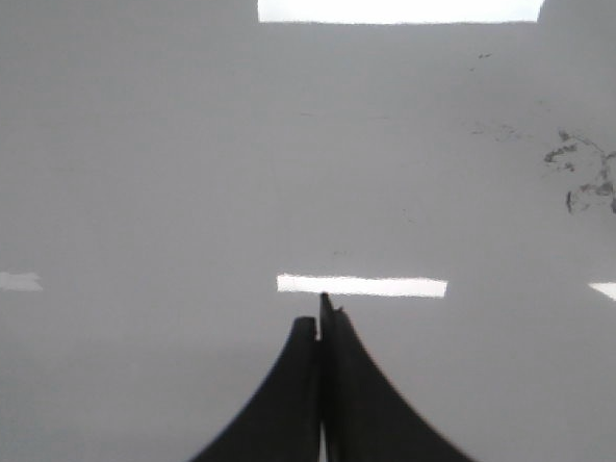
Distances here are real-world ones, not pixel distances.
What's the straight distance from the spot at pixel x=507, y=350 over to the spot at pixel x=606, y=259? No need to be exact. 9 centimeters
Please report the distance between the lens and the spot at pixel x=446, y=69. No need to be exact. 35 centimeters
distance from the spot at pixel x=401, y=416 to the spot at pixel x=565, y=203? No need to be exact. 31 centimeters
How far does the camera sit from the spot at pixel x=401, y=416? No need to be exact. 7 centimeters
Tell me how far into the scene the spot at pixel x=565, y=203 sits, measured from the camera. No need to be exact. 34 centimeters
